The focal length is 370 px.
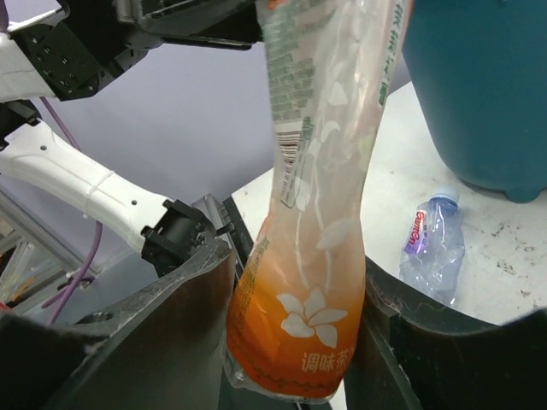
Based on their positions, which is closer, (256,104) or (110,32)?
(110,32)

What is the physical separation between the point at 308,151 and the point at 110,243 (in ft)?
2.448

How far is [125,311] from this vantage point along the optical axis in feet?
0.260

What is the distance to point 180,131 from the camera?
28.17 inches

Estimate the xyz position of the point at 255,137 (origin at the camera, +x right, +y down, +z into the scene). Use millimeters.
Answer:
(-37, -138, 768)

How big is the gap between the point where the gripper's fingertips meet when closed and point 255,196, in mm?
567

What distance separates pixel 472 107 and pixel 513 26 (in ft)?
0.280

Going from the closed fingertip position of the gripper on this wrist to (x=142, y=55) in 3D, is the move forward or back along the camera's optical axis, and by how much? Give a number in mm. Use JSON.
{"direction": "forward", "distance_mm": 155}

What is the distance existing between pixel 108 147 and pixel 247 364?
0.679 m

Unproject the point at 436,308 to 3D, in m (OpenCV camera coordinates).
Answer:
(0.036, 0.023, 0.081)

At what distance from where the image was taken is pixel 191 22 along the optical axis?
158 mm

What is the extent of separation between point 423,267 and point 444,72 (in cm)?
20.2

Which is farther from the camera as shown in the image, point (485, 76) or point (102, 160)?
point (102, 160)

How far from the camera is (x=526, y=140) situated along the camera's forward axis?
360 millimetres

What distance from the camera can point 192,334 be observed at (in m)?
0.088

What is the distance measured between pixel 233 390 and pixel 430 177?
15.02 inches

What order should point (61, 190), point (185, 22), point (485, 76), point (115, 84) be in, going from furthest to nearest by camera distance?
point (115, 84) > point (61, 190) > point (485, 76) > point (185, 22)

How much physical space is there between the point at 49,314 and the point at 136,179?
0.970ft

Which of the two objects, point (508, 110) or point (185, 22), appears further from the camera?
point (508, 110)

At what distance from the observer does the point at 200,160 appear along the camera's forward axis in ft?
2.474

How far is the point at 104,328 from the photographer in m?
0.065

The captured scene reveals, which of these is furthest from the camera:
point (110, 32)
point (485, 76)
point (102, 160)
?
point (102, 160)

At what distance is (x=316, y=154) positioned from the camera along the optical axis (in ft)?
0.301

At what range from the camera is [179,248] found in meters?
0.447

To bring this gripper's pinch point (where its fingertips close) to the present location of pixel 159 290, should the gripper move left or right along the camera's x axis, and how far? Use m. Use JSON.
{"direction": "left", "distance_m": 0.032}

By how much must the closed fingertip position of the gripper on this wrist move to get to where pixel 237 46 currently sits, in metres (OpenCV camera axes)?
(-0.022, -0.099, 0.040)

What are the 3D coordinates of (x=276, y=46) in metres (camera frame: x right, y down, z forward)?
(0.001, -0.046, 0.107)
